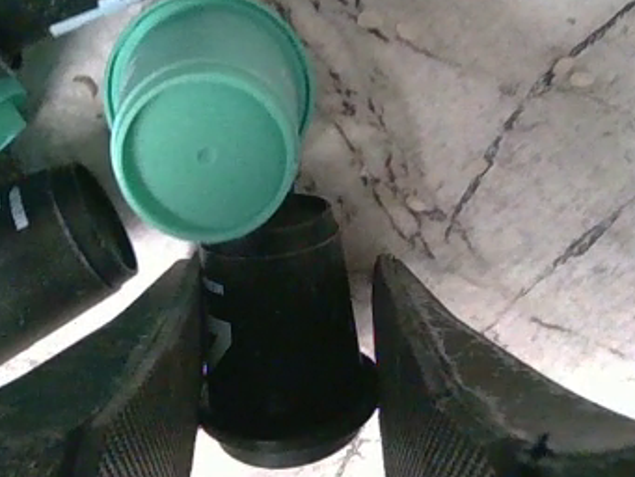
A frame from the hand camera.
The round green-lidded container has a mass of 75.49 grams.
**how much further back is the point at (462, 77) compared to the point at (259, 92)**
1.7 inches

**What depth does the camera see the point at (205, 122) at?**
3.7 inches

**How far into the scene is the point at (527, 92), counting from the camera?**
5.5 inches

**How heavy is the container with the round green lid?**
The container with the round green lid has a mass of 75.49 grams.

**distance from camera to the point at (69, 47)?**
5.1 inches

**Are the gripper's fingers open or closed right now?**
Partly open

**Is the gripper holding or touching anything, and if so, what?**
A black, cup-like container sits between its fingers, and it may be touching it.

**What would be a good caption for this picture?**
A robot gripper reaches among black and green containers on a marble-patterned surface.

